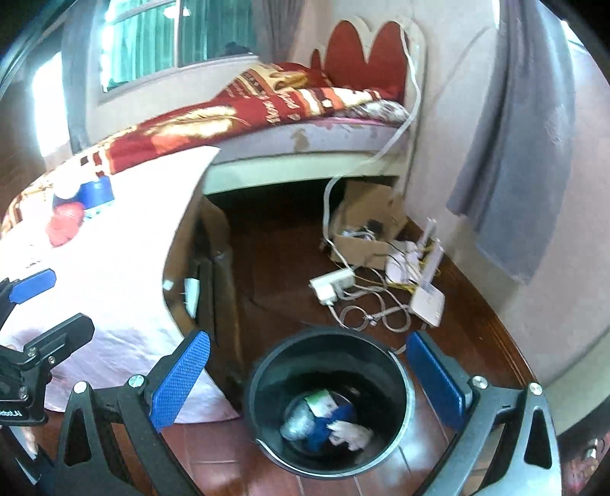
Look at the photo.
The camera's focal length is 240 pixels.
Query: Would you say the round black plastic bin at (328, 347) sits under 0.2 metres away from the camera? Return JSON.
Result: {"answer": false}
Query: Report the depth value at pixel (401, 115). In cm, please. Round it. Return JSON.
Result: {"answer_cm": 67}
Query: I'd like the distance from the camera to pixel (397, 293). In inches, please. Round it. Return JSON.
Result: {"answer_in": 29}
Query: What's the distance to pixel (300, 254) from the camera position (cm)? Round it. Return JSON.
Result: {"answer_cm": 88}
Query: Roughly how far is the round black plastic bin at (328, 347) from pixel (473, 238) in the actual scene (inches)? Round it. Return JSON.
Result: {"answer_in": 24}
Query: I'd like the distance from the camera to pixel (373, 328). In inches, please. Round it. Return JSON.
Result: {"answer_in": 25}
